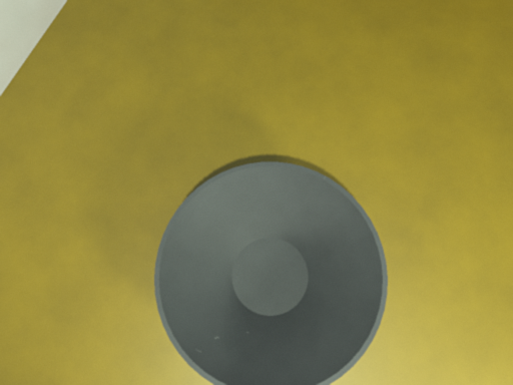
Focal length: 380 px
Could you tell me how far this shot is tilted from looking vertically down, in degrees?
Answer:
16
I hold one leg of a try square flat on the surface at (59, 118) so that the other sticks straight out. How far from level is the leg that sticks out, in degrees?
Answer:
90
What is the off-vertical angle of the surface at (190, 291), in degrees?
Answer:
43
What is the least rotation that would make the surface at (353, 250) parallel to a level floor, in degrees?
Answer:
47
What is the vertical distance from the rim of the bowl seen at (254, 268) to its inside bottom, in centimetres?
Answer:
5.4
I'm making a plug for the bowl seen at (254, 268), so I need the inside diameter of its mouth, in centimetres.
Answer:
17.0
